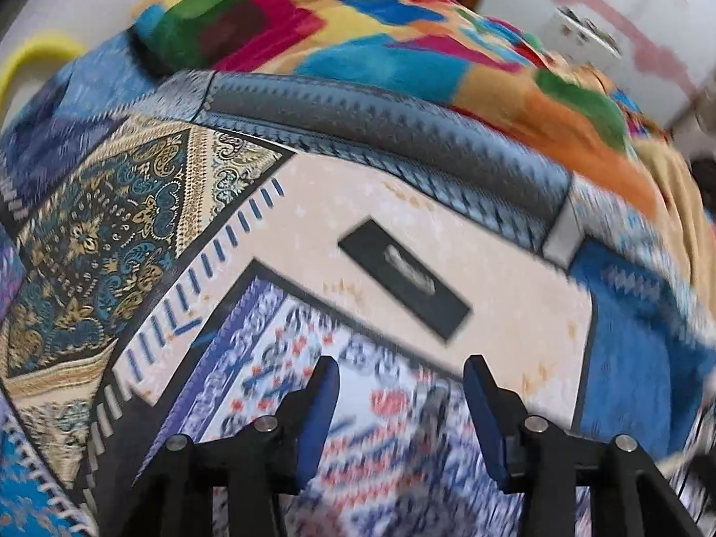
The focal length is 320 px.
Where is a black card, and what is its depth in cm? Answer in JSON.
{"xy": [404, 277], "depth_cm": 15.6}
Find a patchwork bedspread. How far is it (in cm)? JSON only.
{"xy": [145, 242], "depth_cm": 12.7}
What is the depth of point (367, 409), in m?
0.125
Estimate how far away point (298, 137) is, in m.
0.236
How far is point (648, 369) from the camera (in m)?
0.176
